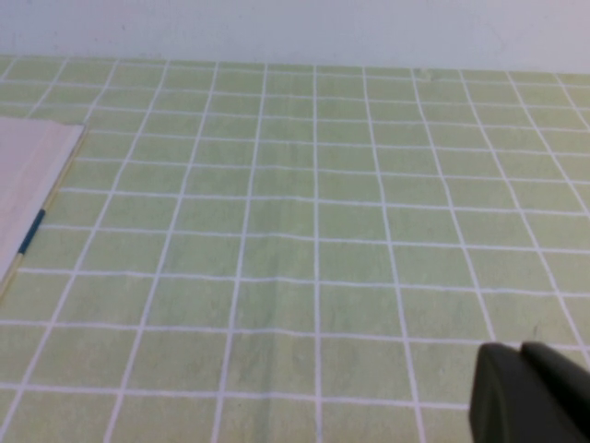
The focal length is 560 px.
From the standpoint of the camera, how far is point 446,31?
548mm

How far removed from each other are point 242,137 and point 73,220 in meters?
0.152

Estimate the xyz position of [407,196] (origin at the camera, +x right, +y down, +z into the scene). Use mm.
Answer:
(84, -28, 407)

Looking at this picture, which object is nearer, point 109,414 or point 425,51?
point 109,414

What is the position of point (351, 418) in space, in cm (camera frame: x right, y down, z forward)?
(2.8, 8.8, 26.8)

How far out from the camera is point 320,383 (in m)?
0.282

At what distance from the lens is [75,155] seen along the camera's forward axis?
0.426m

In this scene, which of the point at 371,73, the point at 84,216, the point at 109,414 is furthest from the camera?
the point at 371,73

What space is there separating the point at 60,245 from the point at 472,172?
0.984ft

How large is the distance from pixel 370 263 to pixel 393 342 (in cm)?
6.2

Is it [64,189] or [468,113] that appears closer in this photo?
[64,189]

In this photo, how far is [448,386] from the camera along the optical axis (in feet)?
0.934

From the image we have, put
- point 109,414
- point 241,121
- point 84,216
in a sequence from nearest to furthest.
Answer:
1. point 109,414
2. point 84,216
3. point 241,121

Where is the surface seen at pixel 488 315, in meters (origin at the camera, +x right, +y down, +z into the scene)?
(0.112, 0.047, 0.323)

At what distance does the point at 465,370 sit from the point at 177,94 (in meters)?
0.351

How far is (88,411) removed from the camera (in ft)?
0.870

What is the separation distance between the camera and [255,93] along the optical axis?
20.31 inches

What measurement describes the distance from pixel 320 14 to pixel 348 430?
1.331ft

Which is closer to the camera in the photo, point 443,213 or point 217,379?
point 217,379

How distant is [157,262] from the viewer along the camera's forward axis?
13.49 inches

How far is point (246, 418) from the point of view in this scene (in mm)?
265

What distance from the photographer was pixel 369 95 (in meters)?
0.522

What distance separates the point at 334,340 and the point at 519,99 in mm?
347
